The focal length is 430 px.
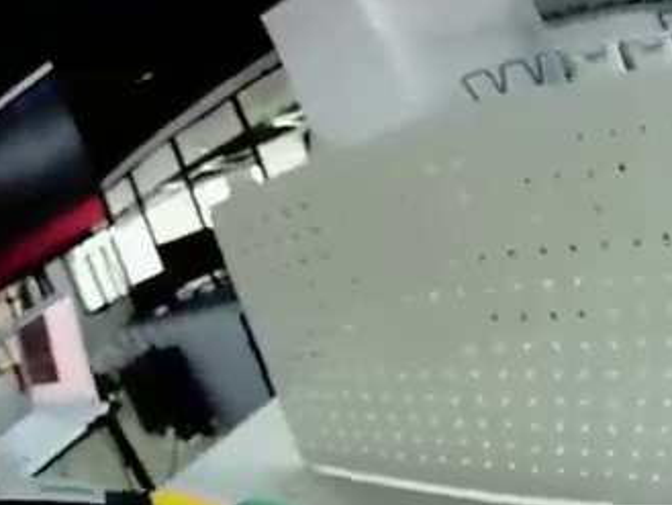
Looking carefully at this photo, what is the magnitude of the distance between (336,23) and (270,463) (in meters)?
2.76

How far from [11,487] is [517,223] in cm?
35.9

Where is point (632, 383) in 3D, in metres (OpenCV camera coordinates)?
(0.248, 0.086, 0.284)

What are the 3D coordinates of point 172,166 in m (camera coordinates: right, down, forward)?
(-1.796, -1.044, 4.647)

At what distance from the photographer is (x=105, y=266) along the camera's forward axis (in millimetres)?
5080

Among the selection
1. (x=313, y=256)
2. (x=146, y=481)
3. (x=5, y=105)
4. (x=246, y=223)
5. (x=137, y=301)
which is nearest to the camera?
(x=313, y=256)

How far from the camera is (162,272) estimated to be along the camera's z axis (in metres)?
2.85

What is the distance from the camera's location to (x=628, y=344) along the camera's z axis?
0.925ft

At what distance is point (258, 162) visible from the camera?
4104 millimetres

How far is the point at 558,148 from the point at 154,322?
108.55 inches

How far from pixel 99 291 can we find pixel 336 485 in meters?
5.46

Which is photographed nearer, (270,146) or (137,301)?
(137,301)

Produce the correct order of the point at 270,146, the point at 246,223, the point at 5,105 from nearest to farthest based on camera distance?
the point at 246,223
the point at 5,105
the point at 270,146

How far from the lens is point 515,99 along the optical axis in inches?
11.34

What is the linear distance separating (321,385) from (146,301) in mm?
2630

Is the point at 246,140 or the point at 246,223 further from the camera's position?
the point at 246,140

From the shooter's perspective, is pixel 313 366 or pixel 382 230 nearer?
pixel 382 230

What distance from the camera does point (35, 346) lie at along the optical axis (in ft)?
2.58

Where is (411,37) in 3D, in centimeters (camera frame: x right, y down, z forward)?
(54.8, -146.2, 264.0)

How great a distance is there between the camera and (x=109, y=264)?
511.1 centimetres

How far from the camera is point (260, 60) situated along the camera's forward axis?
3675 millimetres

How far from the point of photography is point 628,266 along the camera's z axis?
0.27 m

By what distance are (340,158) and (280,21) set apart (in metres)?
2.90
